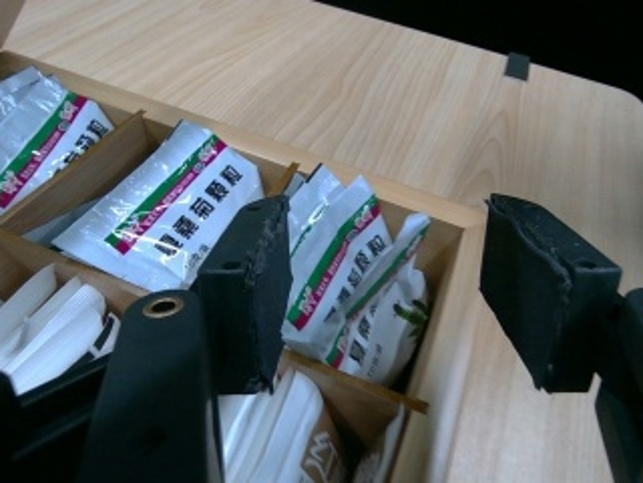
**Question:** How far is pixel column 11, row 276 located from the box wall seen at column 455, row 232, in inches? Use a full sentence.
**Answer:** The distance from pixel column 11, row 276 to the box wall seen at column 455, row 232 is 5.8 in.

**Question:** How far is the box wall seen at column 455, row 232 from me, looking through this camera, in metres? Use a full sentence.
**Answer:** The estimated depth of the box wall seen at column 455, row 232 from the camera is 0.155 m.

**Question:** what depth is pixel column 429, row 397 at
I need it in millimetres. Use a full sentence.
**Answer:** In camera coordinates, pixel column 429, row 397 has a depth of 114 mm.

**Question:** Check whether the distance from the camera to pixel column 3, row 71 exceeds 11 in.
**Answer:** no

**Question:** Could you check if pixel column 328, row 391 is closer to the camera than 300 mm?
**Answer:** yes

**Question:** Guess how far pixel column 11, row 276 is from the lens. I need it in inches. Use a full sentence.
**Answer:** The camera is separated from pixel column 11, row 276 by 5.8 in.

